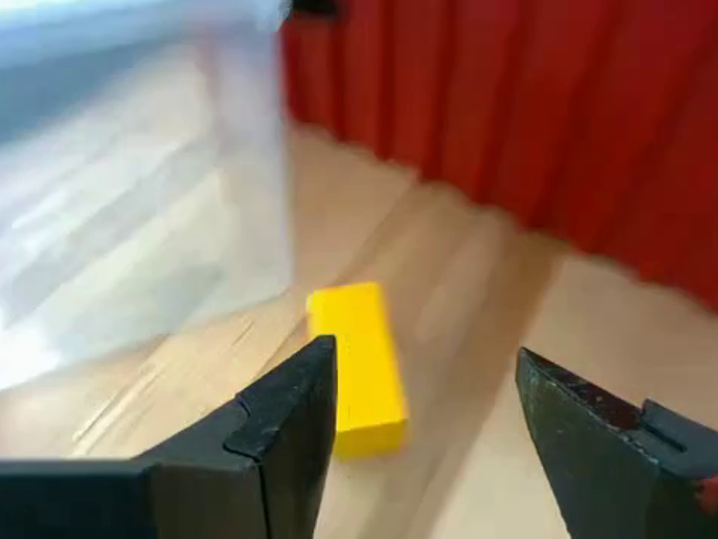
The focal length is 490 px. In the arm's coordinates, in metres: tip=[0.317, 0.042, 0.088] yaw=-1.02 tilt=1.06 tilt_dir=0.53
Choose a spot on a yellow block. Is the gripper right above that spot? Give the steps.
Yellow block: at (346, 310)
Spot straight below the gripper: (395, 489)
Offset right in the picture ≈ -0.020 m
Offset up in the picture ≈ 0.059 m
Picture right, in the arm's axes = (cos(yaw), sin(yaw)) = (cos(-1.02), sin(-1.02)) = (0.523, -0.852)
Picture up, in the arm's axes = (-sin(yaw), cos(yaw)) = (0.852, 0.523)
Move = offset right · picture right + offset up · picture up = -0.020 · (0.523, -0.852) + 0.059 · (0.852, 0.523) = (0.040, 0.048) m
New position = tip + move = (0.317, 0.042) + (0.040, 0.048) = (0.357, 0.090) m
Distance to move = √(0.040² + 0.048²) = 0.062 m
Lined up (within 0.02 m)? 0.062 ≥ 0.02, so no
